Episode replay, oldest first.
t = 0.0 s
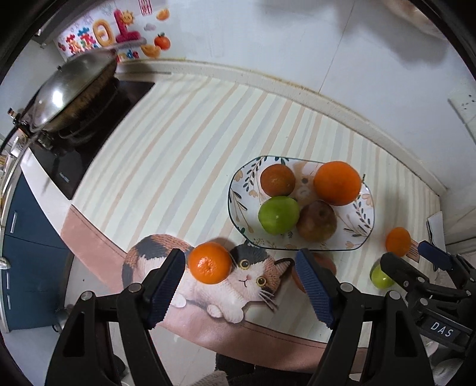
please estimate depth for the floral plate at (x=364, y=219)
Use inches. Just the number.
11.4
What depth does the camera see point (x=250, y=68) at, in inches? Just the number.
14.3
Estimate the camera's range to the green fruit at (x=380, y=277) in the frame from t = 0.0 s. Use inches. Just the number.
9.4
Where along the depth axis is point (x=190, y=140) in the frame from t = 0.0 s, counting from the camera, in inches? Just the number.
13.9
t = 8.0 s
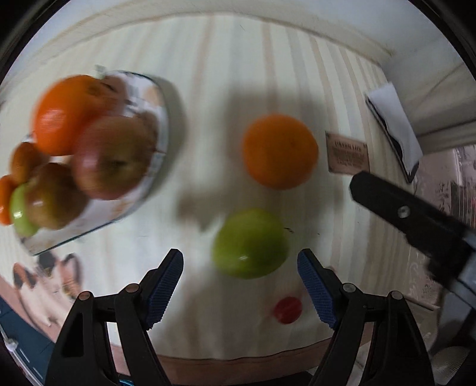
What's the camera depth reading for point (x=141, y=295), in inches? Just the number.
2.6
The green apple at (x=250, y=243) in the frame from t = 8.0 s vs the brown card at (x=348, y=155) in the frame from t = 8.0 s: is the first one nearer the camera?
Yes
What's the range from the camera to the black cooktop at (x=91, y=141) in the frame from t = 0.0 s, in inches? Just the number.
13.8
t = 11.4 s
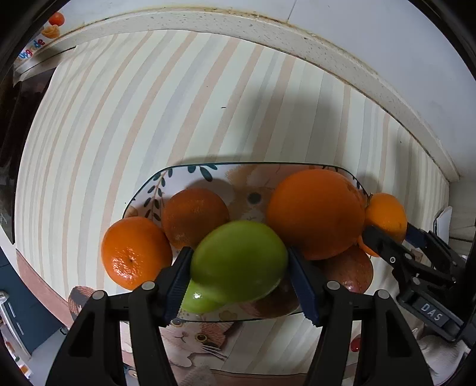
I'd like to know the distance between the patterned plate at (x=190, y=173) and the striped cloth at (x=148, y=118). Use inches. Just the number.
3.8
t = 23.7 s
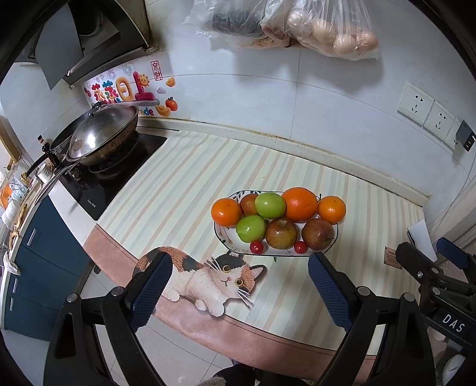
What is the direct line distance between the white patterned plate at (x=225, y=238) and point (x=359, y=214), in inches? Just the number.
13.9
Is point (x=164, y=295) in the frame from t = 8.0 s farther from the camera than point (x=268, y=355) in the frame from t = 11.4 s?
No
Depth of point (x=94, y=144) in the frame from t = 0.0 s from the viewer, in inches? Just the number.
13.7
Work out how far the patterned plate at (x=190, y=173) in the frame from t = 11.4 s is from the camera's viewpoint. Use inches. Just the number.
6.3
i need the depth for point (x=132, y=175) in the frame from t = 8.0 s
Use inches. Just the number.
4.6
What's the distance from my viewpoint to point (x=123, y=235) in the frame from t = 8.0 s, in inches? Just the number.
6.0
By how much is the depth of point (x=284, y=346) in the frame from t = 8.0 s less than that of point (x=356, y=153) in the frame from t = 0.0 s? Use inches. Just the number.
6.9
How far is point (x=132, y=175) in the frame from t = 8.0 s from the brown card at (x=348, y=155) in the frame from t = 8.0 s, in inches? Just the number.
9.2
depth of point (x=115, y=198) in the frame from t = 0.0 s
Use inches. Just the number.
12.3
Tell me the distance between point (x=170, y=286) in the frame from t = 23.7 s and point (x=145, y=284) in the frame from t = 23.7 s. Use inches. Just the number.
12.6
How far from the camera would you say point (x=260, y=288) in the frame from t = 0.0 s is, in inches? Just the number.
10.7
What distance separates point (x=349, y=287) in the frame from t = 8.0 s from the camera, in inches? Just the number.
2.7
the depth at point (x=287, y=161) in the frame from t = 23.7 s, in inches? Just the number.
21.0
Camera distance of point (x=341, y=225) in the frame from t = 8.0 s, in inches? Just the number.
7.6
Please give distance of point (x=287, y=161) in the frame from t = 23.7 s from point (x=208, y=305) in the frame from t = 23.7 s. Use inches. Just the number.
17.6
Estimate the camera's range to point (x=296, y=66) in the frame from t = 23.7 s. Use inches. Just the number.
13.0
